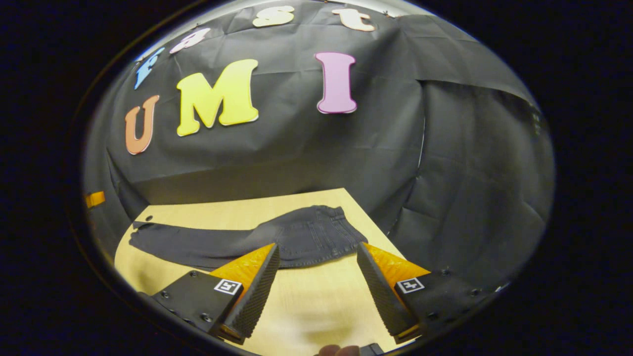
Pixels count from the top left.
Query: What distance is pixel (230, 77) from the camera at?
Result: 38.4 cm
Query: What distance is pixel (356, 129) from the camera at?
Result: 58.1 cm
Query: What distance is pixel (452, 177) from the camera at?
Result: 56.4 cm
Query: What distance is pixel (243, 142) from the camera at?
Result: 49.7 cm
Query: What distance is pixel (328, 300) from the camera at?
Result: 23.1 cm
